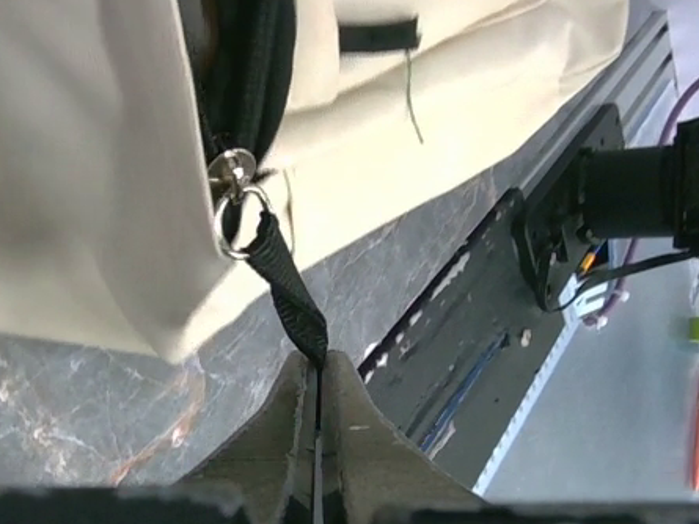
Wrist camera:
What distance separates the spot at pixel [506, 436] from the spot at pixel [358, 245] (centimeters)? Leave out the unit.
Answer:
18.2
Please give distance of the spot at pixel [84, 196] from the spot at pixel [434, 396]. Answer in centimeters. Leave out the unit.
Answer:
22.9
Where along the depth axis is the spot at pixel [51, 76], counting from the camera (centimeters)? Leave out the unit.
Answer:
15.9
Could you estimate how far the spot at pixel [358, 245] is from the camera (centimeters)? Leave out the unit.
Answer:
30.5
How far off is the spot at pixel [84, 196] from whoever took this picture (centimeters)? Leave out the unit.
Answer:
17.5
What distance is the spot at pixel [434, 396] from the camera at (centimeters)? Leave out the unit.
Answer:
35.4
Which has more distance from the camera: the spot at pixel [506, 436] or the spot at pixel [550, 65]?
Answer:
spot at pixel [506, 436]
